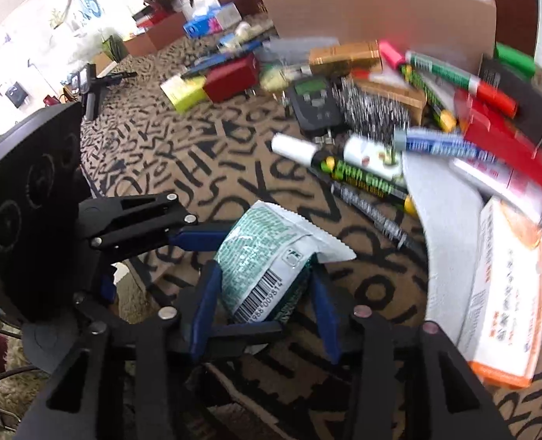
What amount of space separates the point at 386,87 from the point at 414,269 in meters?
0.15

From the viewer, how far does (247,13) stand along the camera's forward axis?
0.49m

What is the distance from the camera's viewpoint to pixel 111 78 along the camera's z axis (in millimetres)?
511

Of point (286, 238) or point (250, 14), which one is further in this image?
point (250, 14)

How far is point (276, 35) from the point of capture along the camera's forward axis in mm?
297

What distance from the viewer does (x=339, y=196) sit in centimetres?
15.8

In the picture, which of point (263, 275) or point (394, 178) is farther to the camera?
point (394, 178)

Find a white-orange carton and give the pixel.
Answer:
[507,304]

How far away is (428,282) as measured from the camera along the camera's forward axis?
11.5 centimetres

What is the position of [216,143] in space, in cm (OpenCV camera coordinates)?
(-5.6, -7.8, 23.4)

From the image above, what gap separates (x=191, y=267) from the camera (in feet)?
0.56

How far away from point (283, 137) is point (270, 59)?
0.17 m

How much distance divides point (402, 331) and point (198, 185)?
7.73 inches

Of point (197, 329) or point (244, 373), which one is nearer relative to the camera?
point (197, 329)

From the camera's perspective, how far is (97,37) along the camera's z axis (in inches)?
33.84

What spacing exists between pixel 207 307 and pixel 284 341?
0.204 feet

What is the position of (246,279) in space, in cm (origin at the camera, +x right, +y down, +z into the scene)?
(-1.1, 2.8, 11.0)

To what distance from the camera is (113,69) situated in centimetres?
80.6

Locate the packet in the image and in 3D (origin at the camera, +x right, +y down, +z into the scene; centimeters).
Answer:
[261,269], at (-0.4, 2.3, 10.9)
